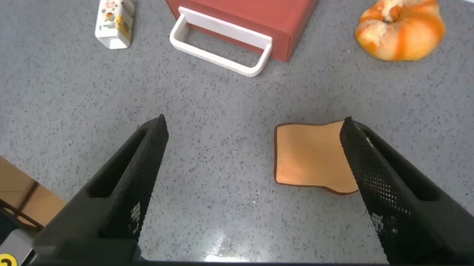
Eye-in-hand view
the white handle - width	2.3 inches
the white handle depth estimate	14.1 inches
